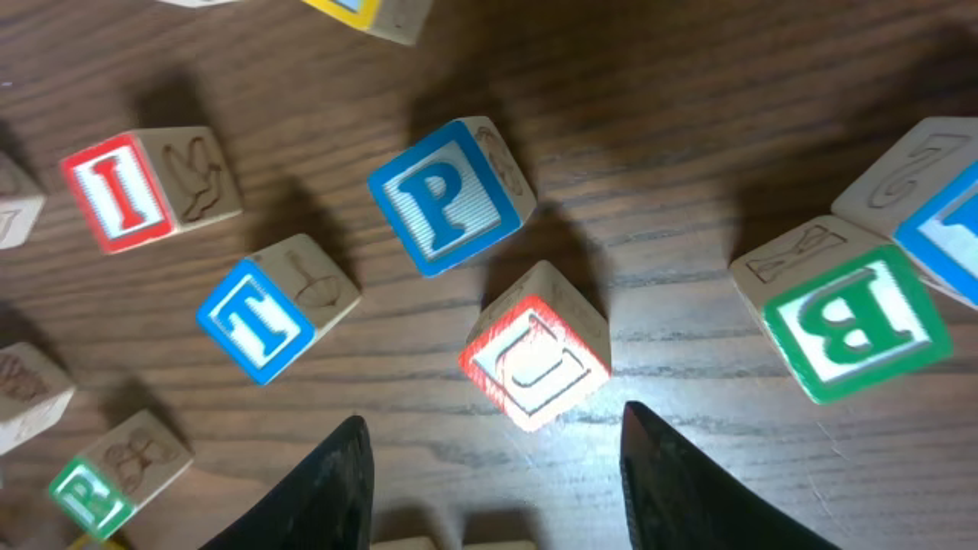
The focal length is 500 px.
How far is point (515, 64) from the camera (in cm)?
13.5
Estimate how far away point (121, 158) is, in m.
0.136
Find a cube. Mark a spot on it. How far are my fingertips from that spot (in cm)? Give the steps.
Where the fingertips would meet: at (482, 454), depth ≈ 9.5 cm
Cube: at (833, 291), depth ≈ 10.7 cm
Forward = object depth - fingertip depth = 10.7 - 9.5 = 1.2 cm
Right of the fingertips ≈ 7.6 cm
Down from the fingertips ≈ -3.1 cm
Total distance = √(forward² + right² + down²) = √(1.2² + 7.6² + (-3.1)²) = 8.3 cm
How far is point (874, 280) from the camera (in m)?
0.104
